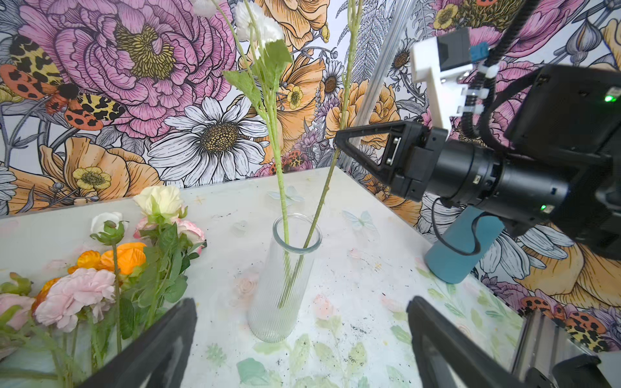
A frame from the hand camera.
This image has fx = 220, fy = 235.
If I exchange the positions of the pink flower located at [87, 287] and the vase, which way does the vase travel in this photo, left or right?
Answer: left
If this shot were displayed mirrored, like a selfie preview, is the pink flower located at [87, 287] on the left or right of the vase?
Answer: right
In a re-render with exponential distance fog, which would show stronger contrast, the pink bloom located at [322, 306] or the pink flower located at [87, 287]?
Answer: the pink flower
